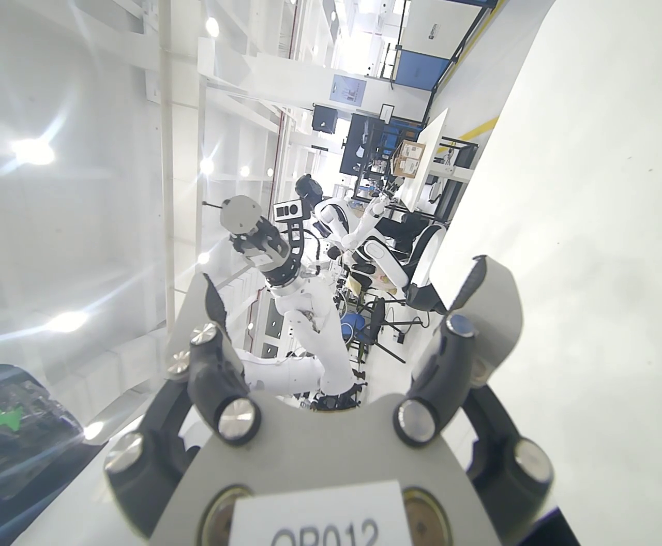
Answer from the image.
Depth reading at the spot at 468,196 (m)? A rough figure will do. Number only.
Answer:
0.5
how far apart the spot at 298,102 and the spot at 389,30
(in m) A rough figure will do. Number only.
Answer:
2.2
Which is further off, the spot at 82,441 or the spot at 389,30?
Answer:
spot at 389,30
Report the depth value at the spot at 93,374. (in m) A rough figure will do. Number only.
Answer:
3.1
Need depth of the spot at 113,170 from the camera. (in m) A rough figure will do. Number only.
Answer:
2.8
